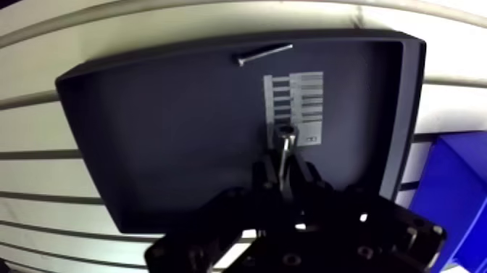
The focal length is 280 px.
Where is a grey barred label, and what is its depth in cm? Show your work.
Location: (296, 98)
Edge pixels: (266, 110), (322, 108)
Span in the image = √((322 − 266)² + (110 − 108)²) = 56 px
Physical span ≈ 3.5 cm
Distance from the camera = focal length × physical span / span in the image = 280 × 3.5 / 56 = 17.5 cm
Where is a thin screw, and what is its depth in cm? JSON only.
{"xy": [264, 53], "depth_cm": 14.6}
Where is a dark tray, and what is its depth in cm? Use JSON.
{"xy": [159, 131], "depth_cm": 17.6}
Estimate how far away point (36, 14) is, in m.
0.137
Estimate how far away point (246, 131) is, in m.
0.176
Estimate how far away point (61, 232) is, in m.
0.250
